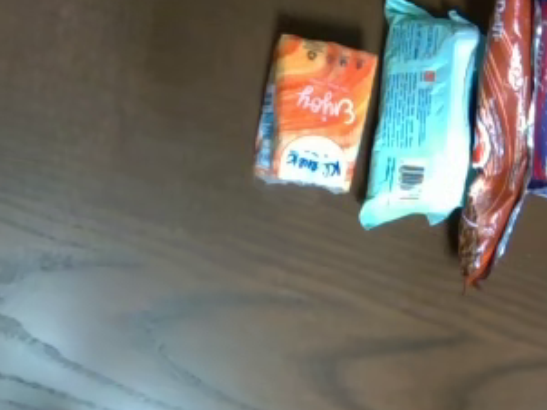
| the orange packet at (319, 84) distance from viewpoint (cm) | 30.2 |
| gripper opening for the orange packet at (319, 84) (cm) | 5.4 |
